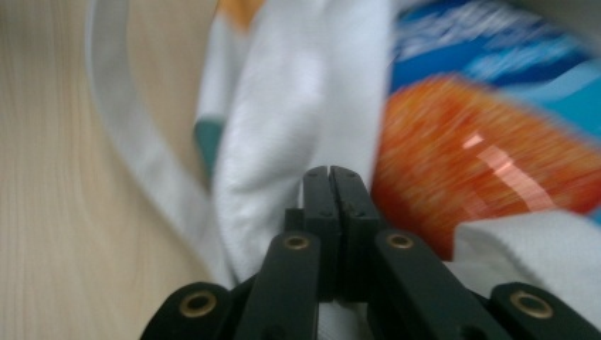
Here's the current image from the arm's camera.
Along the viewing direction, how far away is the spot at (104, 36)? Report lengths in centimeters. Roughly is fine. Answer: 23 cm
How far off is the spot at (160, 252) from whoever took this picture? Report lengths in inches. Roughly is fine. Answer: 7 in
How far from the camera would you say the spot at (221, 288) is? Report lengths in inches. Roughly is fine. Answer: 2 in
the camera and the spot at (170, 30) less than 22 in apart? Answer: yes
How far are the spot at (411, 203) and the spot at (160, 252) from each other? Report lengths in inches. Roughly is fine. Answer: 5 in
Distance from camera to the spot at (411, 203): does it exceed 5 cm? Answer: yes
